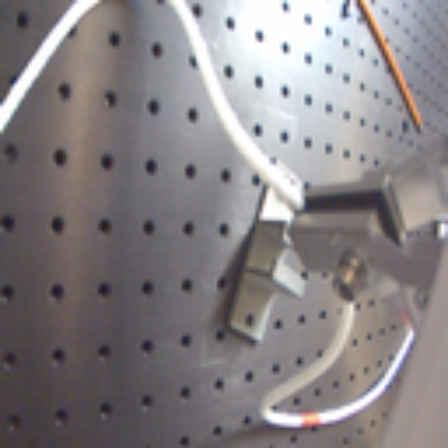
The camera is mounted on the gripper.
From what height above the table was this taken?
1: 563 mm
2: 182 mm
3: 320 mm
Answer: 2
